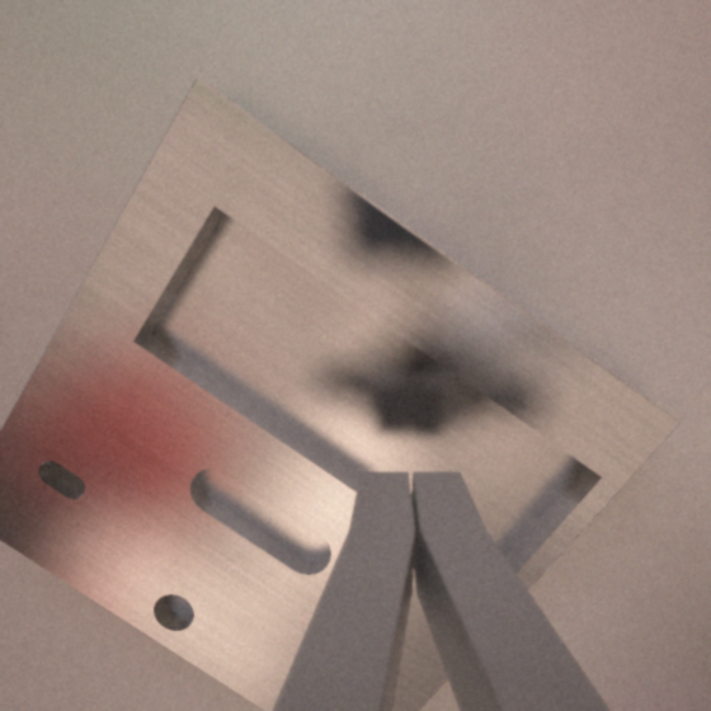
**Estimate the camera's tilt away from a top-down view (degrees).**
14°.

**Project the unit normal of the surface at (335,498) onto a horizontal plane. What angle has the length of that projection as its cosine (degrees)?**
90°.

